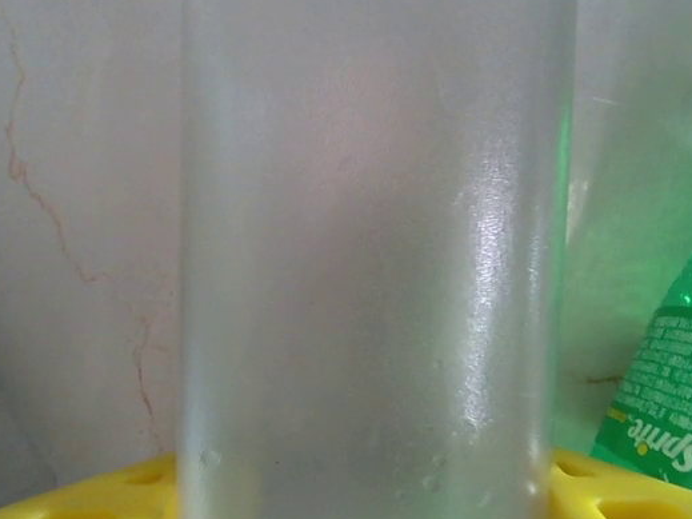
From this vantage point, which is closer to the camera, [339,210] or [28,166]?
[339,210]

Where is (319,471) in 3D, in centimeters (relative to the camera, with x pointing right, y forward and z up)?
(-0.4, 6.9, -2.9)

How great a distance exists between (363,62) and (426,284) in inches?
1.28

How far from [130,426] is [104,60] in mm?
83

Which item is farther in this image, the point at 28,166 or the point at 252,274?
the point at 28,166

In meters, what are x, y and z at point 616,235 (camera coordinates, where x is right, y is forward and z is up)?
(0.065, 0.125, 0.006)

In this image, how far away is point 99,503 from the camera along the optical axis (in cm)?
7.0

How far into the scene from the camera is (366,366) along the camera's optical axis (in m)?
0.071

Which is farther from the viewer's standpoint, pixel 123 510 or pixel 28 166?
pixel 28 166

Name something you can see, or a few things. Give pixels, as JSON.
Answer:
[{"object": "clear bottle", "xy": [368, 280]}]

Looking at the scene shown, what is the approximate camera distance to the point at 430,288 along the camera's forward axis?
0.072 meters

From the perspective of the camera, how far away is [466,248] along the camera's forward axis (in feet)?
0.241

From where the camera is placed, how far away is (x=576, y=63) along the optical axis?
0.409ft

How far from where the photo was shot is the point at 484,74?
0.076 m

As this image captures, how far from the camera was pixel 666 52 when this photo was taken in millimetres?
127

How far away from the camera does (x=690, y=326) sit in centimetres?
10.9

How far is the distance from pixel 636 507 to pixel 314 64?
75 mm
